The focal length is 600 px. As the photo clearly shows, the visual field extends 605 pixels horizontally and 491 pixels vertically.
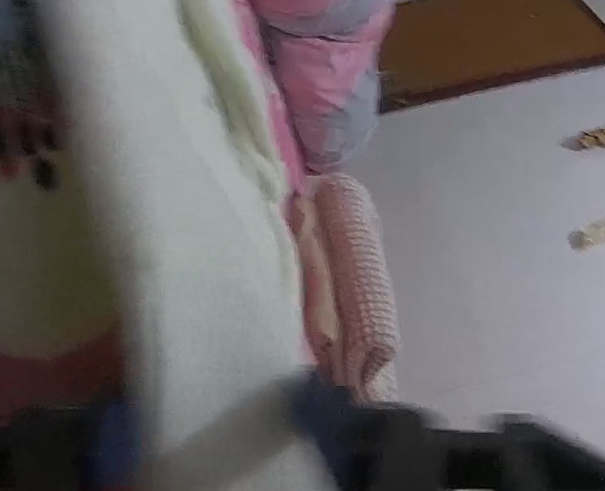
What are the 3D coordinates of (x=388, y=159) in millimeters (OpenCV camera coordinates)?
(331, -323, 2230)

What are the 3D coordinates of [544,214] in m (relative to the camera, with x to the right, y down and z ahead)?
(0.832, -0.103, 1.913)

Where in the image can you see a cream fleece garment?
[138, 79]

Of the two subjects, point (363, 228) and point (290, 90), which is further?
point (290, 90)

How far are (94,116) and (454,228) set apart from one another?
191.1 centimetres

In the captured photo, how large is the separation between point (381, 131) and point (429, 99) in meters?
0.267

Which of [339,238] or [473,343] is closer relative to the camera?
[339,238]

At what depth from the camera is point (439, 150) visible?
86.46 inches

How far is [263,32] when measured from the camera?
101.9cm

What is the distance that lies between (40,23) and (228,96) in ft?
0.933

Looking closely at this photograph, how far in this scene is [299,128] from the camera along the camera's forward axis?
1207 mm

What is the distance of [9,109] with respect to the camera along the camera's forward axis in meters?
0.152

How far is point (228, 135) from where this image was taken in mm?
448

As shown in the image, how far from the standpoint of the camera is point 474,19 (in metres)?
2.631

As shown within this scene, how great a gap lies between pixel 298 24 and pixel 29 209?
2.950 ft

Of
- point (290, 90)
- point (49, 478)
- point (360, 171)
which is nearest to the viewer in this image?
point (49, 478)

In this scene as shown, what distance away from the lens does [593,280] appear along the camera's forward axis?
172.2cm

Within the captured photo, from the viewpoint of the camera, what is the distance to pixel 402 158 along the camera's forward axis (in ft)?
7.259
